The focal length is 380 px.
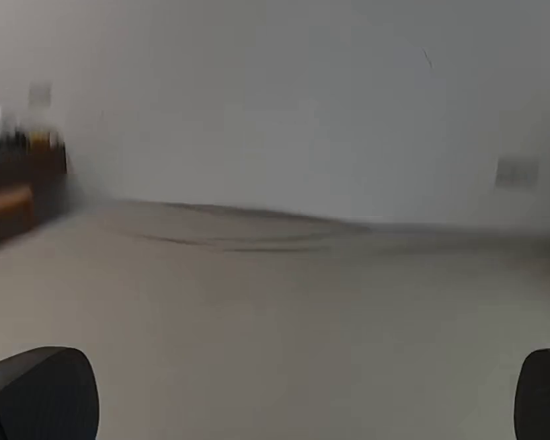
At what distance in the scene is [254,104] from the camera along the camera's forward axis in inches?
53.54

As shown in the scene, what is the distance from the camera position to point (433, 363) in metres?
0.600

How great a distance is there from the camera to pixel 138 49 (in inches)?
54.86

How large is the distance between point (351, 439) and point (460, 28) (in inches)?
49.79

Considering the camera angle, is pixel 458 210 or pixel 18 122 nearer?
pixel 458 210

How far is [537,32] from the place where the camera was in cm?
99.8

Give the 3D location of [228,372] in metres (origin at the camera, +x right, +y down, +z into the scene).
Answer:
(-0.087, 0.279, 0.651)

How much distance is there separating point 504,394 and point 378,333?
275 mm

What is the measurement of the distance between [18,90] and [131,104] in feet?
2.596

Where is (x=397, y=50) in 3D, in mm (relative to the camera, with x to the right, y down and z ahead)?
(423, -586, 1163)

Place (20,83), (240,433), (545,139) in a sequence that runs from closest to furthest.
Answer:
(240,433) → (545,139) → (20,83)

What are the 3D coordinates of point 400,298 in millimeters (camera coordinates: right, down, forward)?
(279, 183, 804)

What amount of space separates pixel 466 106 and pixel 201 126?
101.1 cm

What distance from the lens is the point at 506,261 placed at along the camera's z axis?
0.872 metres

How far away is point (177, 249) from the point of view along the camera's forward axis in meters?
1.176

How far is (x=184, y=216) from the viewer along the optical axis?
4.765 ft

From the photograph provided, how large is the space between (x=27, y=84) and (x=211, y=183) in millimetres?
1167

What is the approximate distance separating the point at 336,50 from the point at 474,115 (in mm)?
555

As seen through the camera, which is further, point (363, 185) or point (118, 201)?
point (118, 201)

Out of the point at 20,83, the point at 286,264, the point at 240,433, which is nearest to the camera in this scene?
the point at 240,433

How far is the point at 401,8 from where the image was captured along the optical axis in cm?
110.5

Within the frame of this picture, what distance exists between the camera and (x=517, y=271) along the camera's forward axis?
31.95 inches
